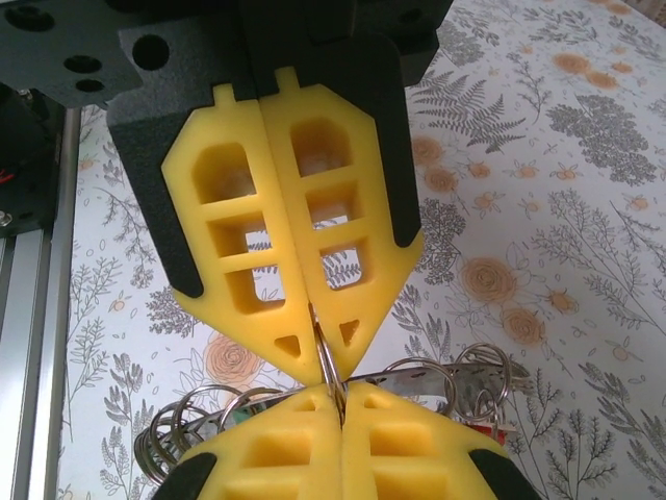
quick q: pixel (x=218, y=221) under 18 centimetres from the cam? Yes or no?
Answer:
yes
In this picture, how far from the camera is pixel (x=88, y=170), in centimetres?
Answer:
39 centimetres
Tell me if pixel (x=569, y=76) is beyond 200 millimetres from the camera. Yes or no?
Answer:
yes
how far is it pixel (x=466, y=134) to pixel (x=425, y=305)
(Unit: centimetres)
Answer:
20 centimetres
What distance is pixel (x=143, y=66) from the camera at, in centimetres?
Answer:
7 centimetres
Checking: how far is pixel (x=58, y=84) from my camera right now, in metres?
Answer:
0.09 metres
